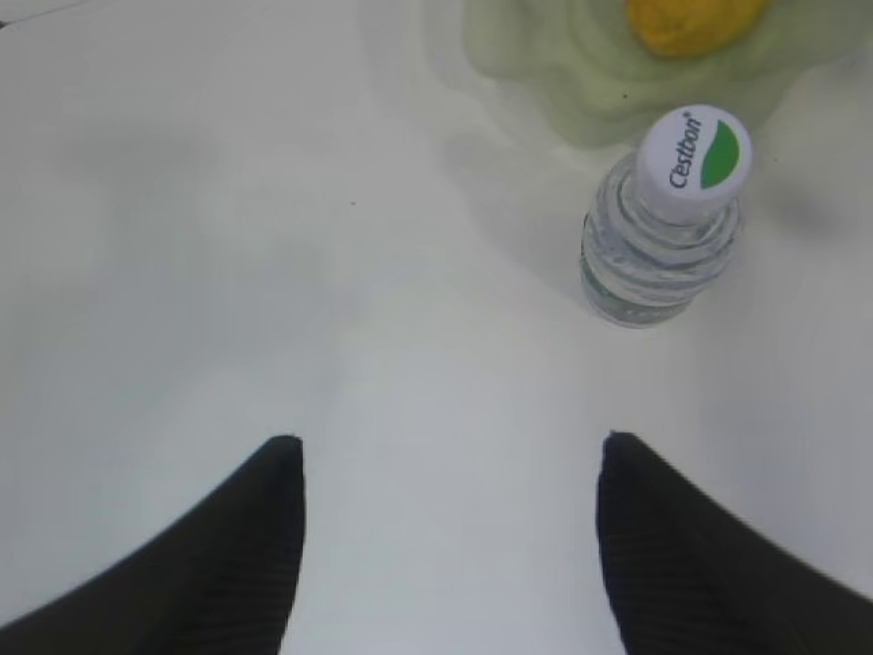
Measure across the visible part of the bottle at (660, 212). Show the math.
Physical size ~ 5.1 cm
Endpoints: (600, 185), (731, 244)
Apparent size = sqrt((731 - 600)**2 + (244 - 185)**2) = 144 px
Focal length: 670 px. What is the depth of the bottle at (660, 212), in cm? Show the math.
Distance = focal length * physical size / apparent size = 670 * 5.1 / 144 = 23.7 cm
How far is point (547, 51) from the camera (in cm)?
40.2
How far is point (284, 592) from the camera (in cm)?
10.7
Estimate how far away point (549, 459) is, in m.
0.365
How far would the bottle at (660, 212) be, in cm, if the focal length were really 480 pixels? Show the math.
Distance = focal length * physical size / apparent size = 480 * 5.1 / 144 = 17.0 cm
